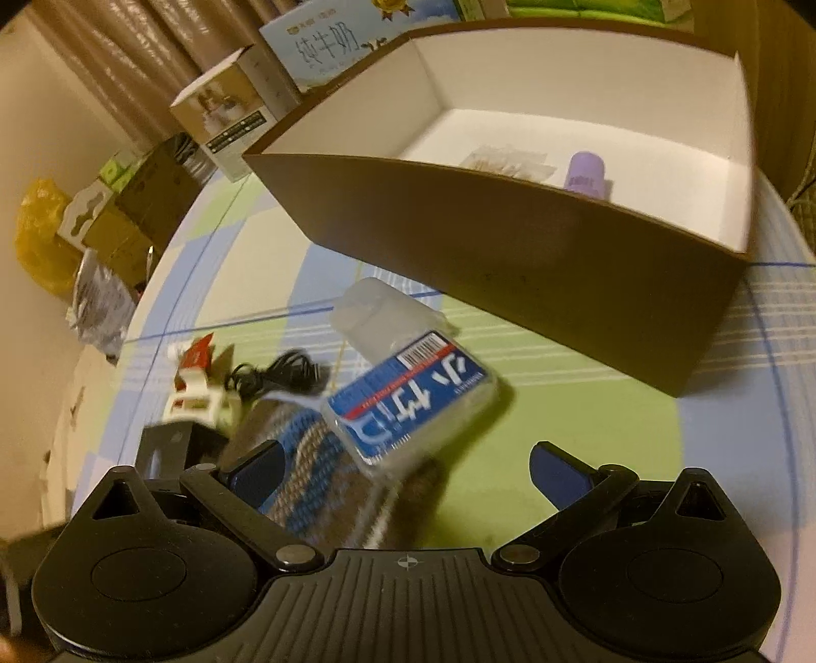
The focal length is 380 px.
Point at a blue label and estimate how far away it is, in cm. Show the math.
Position in the image: (406, 390)
Edge pixels: (347, 433), (464, 352)
Size in the image = √((464 - 347)² + (433 - 352)²) = 142 px
True size ≈ 7.6 cm
Distance from the camera = focal length · true size / size in the image = 380 · 7.6 / 142 = 20.3 cm
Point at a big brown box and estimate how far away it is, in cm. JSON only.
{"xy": [633, 279], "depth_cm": 12.6}
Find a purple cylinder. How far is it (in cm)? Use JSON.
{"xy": [585, 176], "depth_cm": 23.3}
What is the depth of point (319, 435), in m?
0.223
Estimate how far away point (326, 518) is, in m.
0.196
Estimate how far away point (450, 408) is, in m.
0.188
